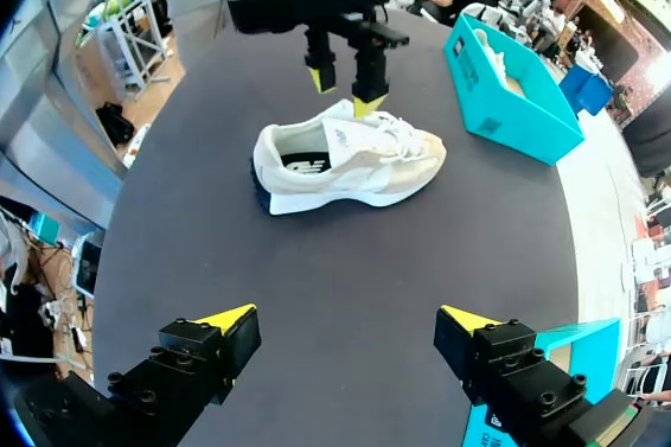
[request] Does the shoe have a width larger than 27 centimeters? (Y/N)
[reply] N.
